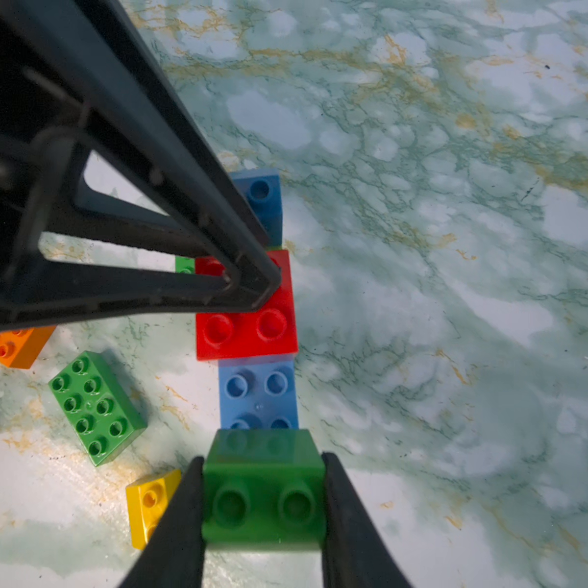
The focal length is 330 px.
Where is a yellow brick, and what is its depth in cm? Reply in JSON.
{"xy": [151, 491], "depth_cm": 18.2}
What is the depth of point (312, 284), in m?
0.239
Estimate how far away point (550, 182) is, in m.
0.245
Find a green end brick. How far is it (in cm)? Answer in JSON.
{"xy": [102, 415], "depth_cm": 20.8}
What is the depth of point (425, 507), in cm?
19.5
